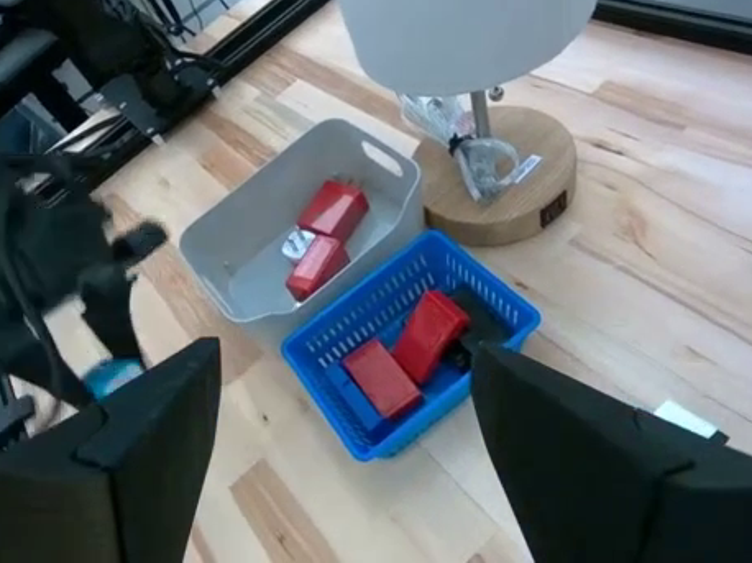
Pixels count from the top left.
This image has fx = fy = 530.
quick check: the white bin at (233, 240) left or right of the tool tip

left

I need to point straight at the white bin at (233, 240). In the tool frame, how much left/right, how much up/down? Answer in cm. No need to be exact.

left by 7 centimeters, down by 10 centimeters

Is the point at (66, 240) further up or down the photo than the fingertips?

up

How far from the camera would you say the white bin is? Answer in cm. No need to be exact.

52 centimeters

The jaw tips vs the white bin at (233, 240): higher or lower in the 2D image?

lower

